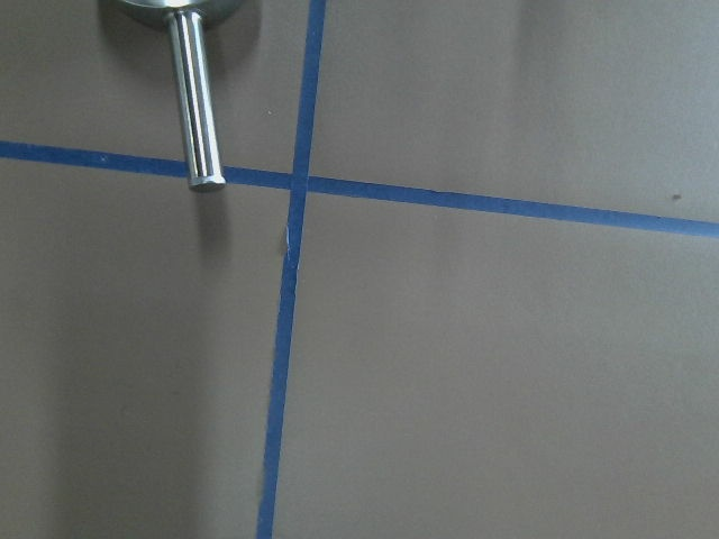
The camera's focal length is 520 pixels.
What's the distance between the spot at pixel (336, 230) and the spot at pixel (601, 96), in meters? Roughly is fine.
0.20
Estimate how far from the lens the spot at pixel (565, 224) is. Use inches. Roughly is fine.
14
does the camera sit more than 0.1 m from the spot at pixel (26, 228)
Yes
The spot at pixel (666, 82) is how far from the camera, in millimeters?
354
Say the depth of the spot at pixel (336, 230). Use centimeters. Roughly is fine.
33
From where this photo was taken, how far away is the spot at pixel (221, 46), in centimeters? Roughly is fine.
32
